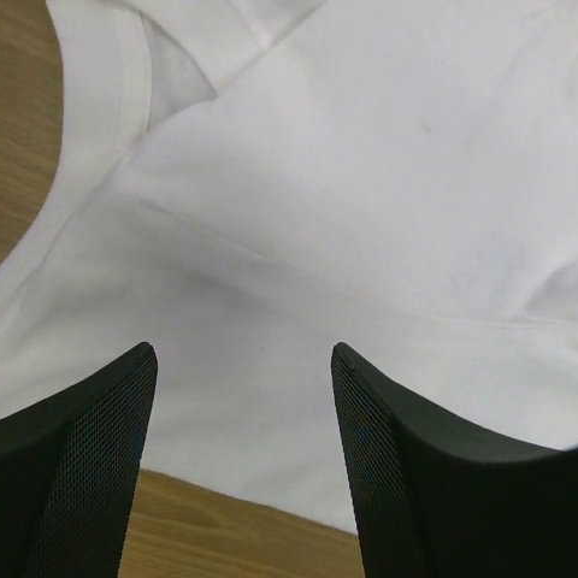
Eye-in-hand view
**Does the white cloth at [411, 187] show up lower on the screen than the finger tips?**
no

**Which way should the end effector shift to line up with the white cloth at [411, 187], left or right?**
right

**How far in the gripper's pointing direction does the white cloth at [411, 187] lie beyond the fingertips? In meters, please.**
0.072

